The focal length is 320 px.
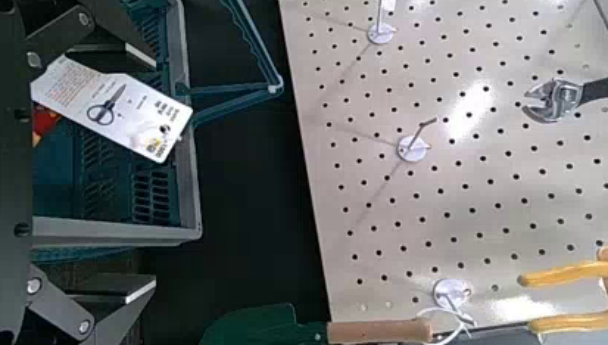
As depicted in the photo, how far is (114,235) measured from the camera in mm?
218

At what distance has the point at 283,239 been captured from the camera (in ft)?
1.378

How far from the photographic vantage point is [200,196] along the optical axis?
1.490 feet

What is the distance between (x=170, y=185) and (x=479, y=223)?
35.1 cm

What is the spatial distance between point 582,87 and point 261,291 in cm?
41.1

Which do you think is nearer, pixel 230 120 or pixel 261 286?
pixel 261 286

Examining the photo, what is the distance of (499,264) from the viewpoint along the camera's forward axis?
35.2cm

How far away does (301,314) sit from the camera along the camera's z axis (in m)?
0.395

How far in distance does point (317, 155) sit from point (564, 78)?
316 millimetres

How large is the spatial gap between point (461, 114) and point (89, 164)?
457 millimetres

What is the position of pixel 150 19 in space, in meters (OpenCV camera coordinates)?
(-0.191, -0.191, 0.395)

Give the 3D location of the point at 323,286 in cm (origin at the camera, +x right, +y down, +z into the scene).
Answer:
(2.4, 14.3, 39.7)

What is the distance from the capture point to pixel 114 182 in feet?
1.175

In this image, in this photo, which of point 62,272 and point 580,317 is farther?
point 62,272

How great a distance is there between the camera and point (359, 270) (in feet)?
1.240

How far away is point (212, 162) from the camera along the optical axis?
465mm

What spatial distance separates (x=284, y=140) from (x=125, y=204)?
21.4 centimetres

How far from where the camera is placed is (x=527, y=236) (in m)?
0.353

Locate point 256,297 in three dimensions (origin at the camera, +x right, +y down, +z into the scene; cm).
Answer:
(-6.1, 16.1, 40.9)

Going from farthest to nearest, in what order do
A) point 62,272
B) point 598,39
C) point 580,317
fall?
point 598,39 > point 62,272 > point 580,317

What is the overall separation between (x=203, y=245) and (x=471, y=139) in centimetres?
37.4

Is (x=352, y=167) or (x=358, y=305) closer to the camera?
(x=358, y=305)

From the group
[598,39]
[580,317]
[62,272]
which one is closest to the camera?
[580,317]
